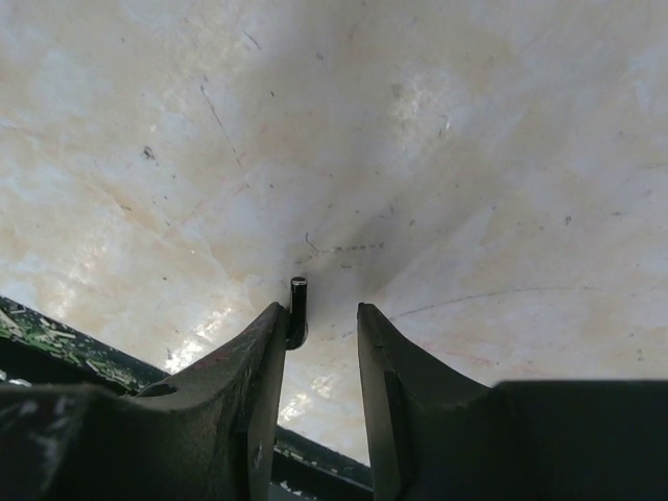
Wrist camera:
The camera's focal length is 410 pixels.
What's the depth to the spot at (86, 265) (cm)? Approximately 14.4 cm.
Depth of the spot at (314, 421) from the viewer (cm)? About 19.9 cm from the camera.
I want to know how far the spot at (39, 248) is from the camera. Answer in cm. Approximately 14.0 cm.
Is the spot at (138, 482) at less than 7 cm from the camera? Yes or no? Yes
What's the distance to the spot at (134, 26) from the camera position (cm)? Estimated at 10.4 cm.
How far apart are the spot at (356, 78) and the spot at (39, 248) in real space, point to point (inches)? About 4.8 in apart.
